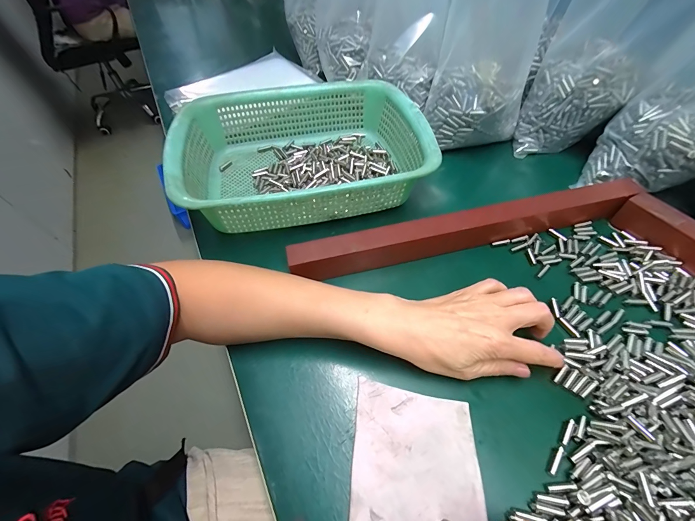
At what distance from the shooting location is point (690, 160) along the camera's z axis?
1.066 ft

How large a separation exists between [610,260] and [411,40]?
379 millimetres

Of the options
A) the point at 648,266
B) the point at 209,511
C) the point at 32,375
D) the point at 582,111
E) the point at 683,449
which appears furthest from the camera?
the point at 582,111

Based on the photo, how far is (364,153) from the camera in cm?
43.2

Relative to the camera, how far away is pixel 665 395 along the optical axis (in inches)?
9.48

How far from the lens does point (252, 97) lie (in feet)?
1.38

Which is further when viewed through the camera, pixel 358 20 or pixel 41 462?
pixel 358 20

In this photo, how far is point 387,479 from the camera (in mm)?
221

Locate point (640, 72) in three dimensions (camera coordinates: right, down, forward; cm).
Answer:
(35.2, -22.5, 36.8)

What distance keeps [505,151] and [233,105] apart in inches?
16.06

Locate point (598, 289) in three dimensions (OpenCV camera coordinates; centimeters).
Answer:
(25.0, 2.9, 30.6)

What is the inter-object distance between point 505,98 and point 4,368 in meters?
0.51

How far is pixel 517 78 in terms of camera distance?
393 millimetres

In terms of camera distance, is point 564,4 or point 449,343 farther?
point 564,4

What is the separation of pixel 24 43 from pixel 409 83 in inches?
70.81

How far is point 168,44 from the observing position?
71.0cm

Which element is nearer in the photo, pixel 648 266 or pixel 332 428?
pixel 332 428

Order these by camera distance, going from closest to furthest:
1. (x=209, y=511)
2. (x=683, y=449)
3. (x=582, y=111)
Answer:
(x=683, y=449), (x=209, y=511), (x=582, y=111)

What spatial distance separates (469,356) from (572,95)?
37.1cm

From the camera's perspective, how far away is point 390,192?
352mm

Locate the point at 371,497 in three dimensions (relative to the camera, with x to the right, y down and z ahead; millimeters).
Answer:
(16, 166, 214)

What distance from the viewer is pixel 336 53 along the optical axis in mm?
531

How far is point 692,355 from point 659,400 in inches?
2.42
